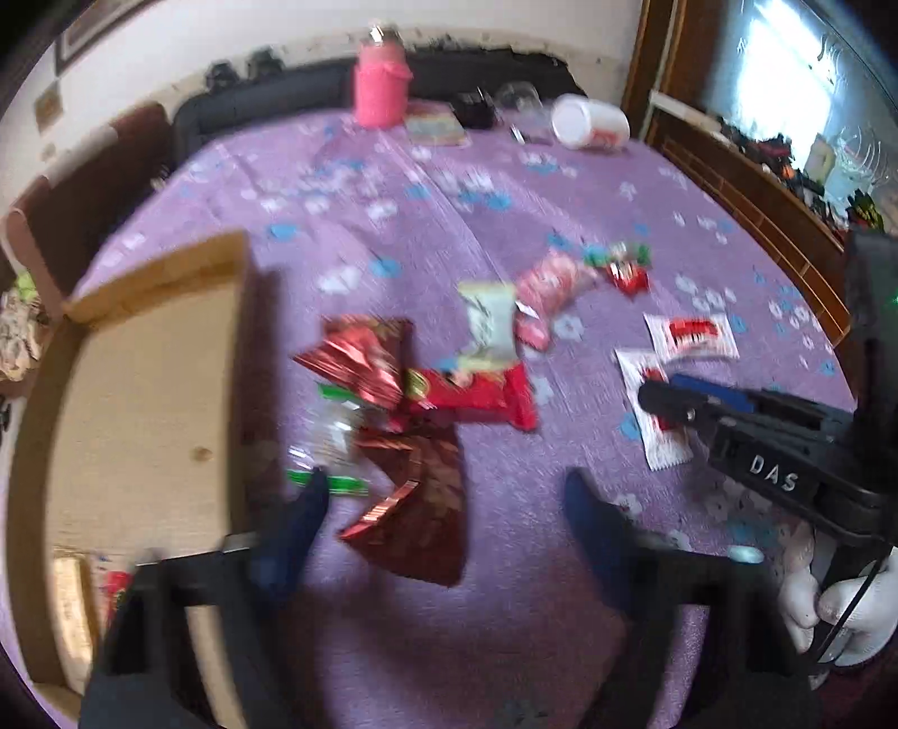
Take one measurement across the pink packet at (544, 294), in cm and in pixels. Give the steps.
True span ≈ 3.2 cm
Edge pixels: (520, 277), (562, 308)
Span in pixels = √((562 − 520)² + (308 − 277)²) = 52 px
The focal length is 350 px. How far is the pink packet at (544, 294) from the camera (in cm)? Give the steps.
Distance = focal length × true span ÷ span in pixels = 350 × 3.2 ÷ 52 = 21.5 cm
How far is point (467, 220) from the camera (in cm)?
25.9
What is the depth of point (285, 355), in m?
0.178
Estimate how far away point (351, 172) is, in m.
0.316
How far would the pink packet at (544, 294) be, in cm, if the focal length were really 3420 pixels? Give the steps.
Distance = focal length × true span ÷ span in pixels = 3420 × 3.2 ÷ 52 = 210.5 cm
